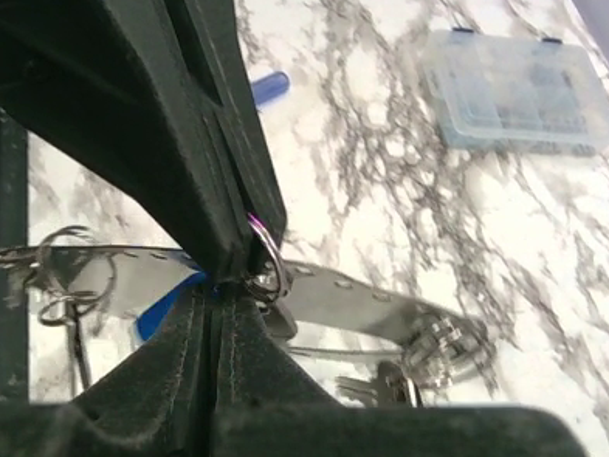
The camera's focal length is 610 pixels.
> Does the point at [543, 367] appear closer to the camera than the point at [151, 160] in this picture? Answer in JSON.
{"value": false}
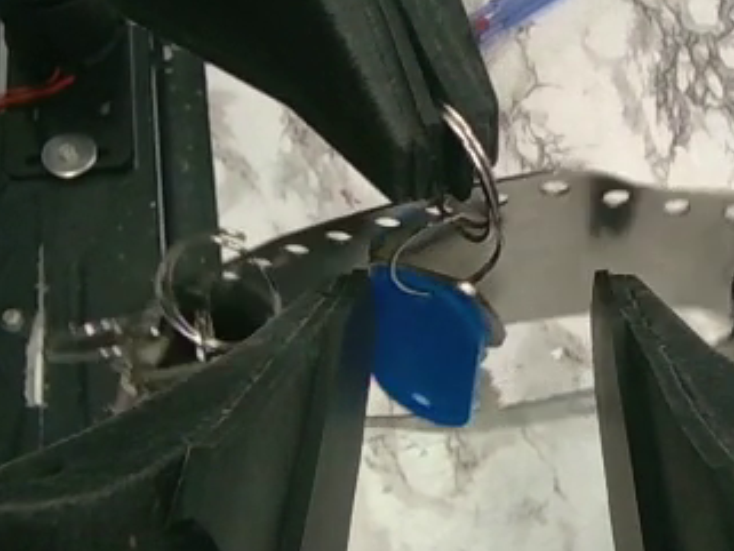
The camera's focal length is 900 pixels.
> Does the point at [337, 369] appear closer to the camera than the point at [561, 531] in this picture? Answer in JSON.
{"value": true}
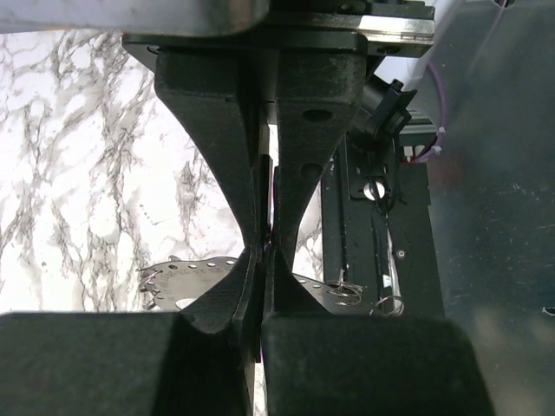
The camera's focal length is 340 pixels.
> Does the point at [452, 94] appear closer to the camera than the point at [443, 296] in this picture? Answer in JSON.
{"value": false}
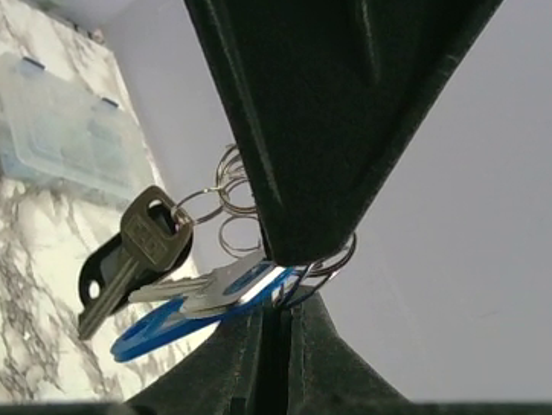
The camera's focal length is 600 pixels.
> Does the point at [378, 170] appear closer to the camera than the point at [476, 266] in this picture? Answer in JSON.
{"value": true}
